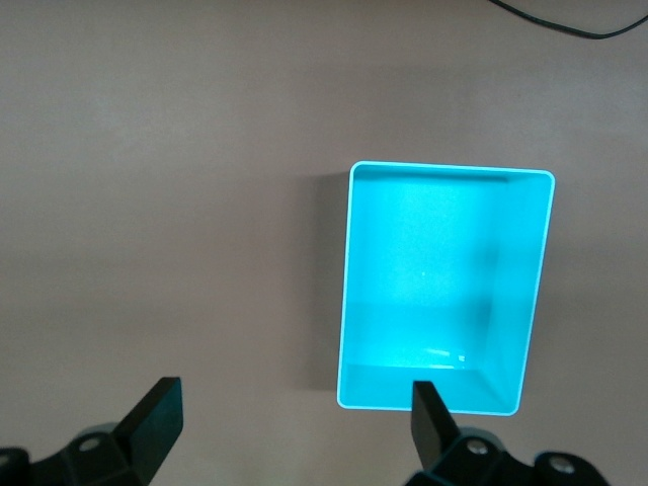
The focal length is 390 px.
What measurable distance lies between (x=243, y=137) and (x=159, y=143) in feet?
0.392

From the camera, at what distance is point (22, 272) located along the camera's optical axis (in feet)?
1.936

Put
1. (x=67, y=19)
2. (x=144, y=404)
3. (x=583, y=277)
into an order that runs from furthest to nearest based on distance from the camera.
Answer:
(x=583, y=277) → (x=67, y=19) → (x=144, y=404)

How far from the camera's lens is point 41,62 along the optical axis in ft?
1.731

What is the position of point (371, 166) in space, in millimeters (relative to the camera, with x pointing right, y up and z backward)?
(54, 95, -476)

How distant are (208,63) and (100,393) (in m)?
0.540

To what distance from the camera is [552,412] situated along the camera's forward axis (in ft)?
2.062

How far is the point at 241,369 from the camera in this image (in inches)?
24.38

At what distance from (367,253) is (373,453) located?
1.122ft

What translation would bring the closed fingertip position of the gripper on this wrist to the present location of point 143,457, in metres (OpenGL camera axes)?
(-0.045, -0.005, 0.046)

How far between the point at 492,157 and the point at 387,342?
313 mm

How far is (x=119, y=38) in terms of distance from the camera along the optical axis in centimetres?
52.0

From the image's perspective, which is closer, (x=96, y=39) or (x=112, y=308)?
(x=96, y=39)

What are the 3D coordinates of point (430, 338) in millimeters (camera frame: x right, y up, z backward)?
(161, -146, -605)

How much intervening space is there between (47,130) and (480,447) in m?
0.657

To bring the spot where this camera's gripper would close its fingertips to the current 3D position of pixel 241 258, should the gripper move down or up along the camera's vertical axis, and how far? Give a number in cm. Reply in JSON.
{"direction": "up", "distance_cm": 3.9}

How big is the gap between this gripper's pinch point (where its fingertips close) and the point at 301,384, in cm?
48.9

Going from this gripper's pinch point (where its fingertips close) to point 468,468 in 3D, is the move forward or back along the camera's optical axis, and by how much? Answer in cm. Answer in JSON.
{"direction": "back", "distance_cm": 6.8}

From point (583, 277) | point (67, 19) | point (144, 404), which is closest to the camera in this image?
point (144, 404)

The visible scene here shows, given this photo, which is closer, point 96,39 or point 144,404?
point 144,404

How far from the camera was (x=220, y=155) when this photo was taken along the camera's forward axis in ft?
1.808

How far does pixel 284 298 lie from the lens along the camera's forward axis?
593mm

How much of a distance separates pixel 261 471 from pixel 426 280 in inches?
16.78

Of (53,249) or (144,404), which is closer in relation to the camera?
(144,404)

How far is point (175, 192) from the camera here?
56.2cm

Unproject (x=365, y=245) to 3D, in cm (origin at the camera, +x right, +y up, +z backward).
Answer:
(5.6, -0.1, -57.4)

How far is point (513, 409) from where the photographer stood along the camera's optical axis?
1.682ft
